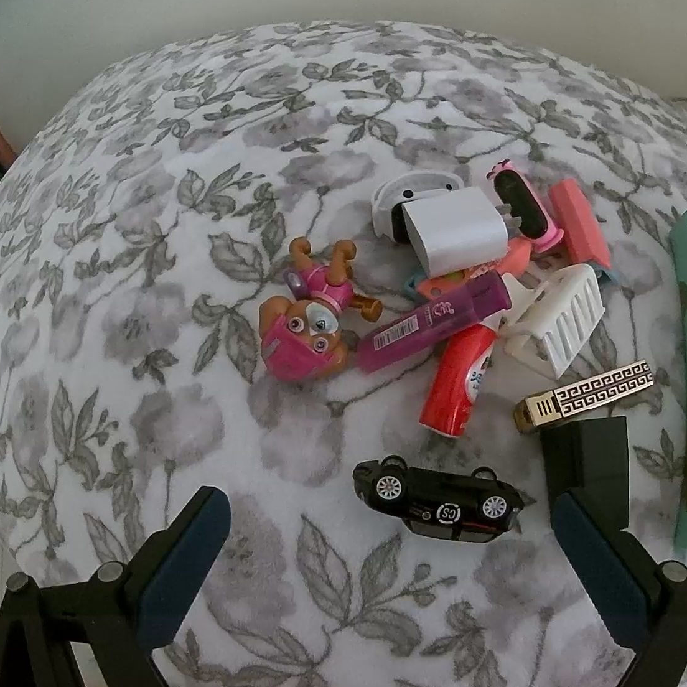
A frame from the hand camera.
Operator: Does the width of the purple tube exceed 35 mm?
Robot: No.
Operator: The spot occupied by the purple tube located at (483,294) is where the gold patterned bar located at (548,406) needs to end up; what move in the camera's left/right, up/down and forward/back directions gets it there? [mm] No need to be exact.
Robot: Left: 36 mm, then up: 48 mm, then back: 15 mm.
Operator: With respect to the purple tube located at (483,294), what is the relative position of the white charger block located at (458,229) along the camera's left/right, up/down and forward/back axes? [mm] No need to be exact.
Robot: Left: 7 mm, then up: 34 mm, then forward: 13 mm.
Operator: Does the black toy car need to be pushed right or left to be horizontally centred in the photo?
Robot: Left.
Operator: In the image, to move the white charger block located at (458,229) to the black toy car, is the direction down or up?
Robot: Down.
